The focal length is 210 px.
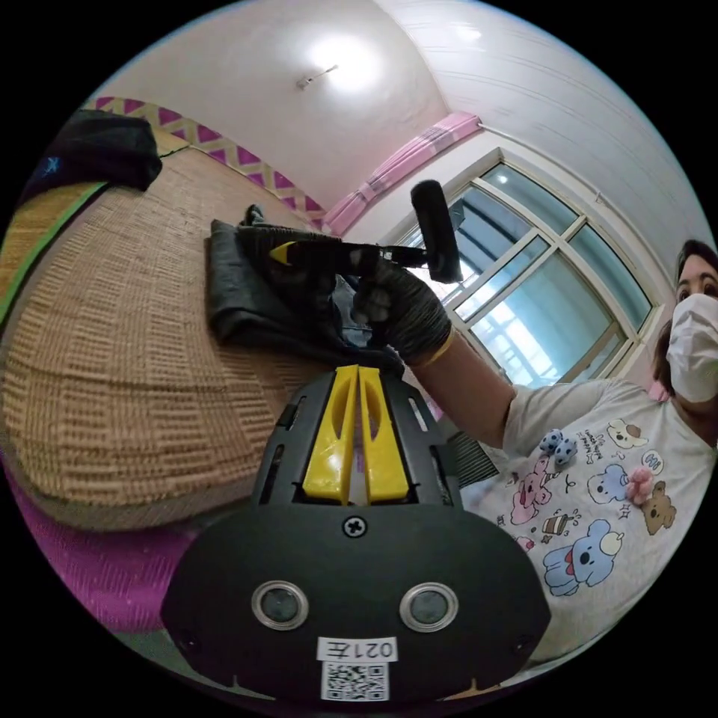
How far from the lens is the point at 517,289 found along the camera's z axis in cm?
131.4

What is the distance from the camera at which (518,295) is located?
1.312 metres

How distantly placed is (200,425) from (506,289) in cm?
179.9

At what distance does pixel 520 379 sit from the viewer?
4.331 feet

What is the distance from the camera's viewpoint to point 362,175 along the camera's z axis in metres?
1.571

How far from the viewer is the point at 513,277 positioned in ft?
4.276

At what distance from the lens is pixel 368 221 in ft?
5.492

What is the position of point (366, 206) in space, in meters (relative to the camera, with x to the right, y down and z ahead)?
(0.027, -1.477, 1.648)

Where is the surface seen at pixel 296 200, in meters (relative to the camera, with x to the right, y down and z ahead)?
(-0.620, -1.524, 1.552)

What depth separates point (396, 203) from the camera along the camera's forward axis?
1.547 metres

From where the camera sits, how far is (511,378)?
4.435 ft

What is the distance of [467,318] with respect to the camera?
1480mm

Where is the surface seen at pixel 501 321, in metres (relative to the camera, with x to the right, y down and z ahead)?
(1.054, -0.327, 1.388)
